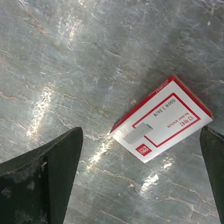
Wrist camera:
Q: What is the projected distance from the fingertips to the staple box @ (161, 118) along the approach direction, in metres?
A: Something like 0.006 metres.
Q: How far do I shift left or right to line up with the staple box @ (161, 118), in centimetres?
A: Just about 1.5 centimetres to the right.
